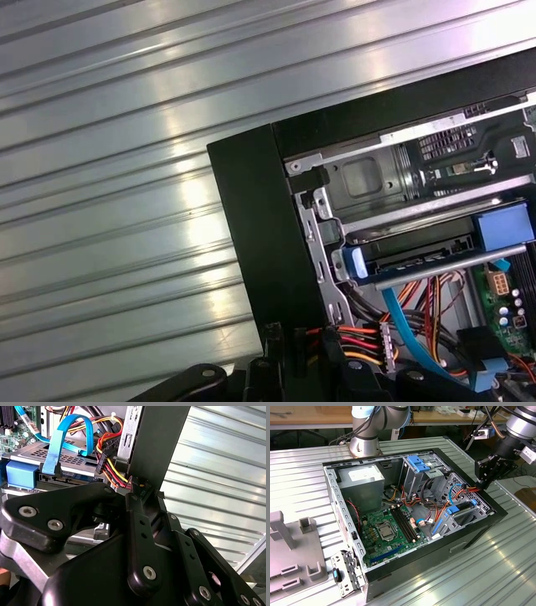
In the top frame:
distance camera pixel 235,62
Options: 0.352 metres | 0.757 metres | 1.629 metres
0.352 metres
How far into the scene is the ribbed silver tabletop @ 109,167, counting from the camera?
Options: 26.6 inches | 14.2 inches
14.2 inches
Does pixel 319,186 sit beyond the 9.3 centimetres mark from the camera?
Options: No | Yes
Yes
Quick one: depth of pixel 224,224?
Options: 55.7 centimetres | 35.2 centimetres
35.2 centimetres
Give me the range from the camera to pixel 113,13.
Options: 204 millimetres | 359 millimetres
359 millimetres
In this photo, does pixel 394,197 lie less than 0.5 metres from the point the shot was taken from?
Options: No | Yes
Yes
